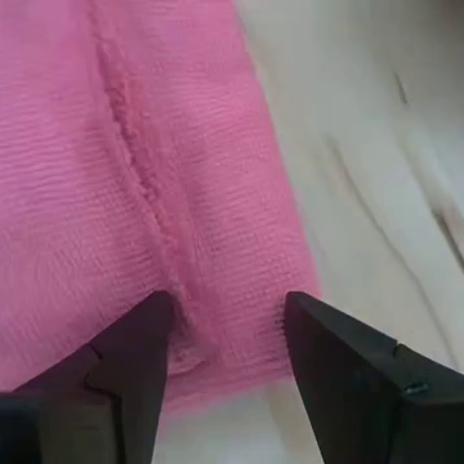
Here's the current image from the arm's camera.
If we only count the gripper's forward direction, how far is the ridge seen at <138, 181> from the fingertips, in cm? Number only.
2.4

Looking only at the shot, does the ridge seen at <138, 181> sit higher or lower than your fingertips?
higher

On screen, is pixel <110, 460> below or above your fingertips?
below

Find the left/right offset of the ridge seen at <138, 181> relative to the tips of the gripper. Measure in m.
0.025 to the left

